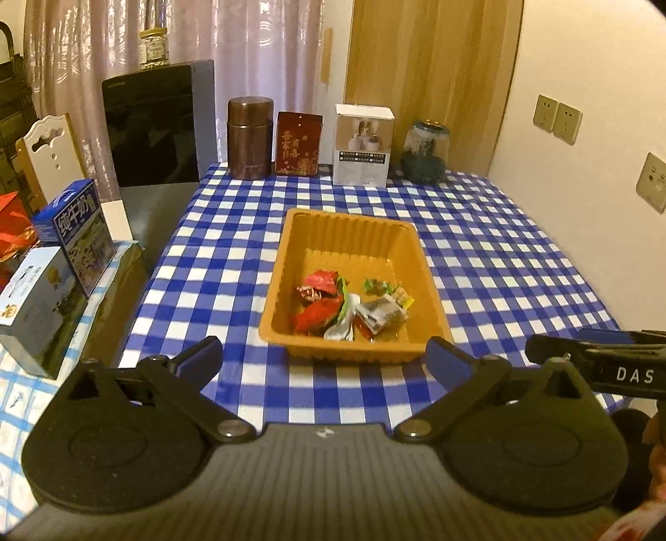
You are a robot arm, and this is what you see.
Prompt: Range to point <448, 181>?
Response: 83.6 centimeters

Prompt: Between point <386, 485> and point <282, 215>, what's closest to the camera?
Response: point <386, 485>

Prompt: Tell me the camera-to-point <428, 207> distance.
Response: 69.7 centimeters

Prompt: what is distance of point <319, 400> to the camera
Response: 31.9 centimeters

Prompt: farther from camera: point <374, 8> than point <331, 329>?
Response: yes

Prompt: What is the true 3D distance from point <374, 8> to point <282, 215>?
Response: 58.1 centimeters

